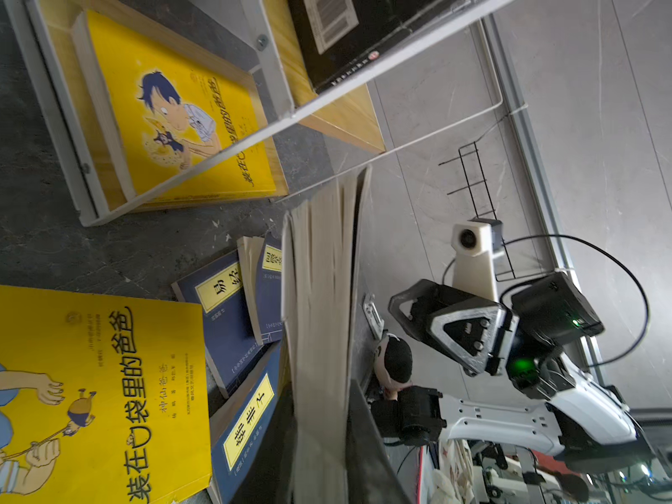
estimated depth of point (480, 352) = 282 millimeters
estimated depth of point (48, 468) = 159 millimeters
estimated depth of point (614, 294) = 695 millimeters
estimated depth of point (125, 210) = 211 millimeters
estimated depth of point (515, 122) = 686 millimeters
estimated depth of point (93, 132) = 210 millimeters
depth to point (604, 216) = 677 millimeters
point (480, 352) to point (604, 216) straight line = 640 millimeters
